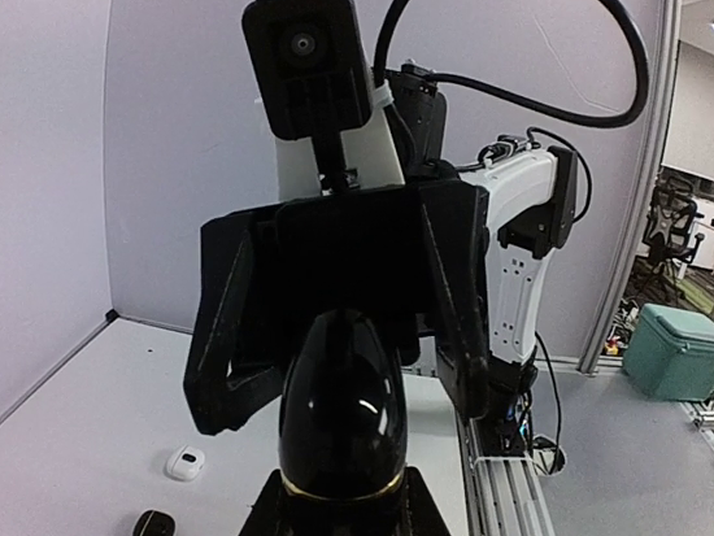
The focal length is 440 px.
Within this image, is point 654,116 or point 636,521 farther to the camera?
point 654,116

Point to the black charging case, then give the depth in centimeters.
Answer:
[339,431], 7.0 centimeters

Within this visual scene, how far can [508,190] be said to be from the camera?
0.399 m

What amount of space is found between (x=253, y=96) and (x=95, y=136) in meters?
0.328

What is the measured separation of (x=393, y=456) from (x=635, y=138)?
2.824 ft

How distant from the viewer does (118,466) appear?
506mm

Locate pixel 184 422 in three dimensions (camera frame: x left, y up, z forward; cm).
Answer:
(26.4, -23.9, 61.8)

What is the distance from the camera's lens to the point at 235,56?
686 millimetres

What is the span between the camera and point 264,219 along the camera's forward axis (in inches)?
6.24

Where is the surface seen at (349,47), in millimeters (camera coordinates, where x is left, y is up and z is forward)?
(2, 69, 127)

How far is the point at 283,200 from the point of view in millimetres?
175

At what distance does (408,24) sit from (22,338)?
83.8cm

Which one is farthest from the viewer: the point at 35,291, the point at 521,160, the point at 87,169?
the point at 87,169

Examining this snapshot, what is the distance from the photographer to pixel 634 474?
1.897ft

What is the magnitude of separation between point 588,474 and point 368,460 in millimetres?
698

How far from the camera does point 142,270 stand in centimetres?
85.7

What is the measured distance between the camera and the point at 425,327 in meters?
0.170

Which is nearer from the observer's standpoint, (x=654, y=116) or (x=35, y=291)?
(x=35, y=291)
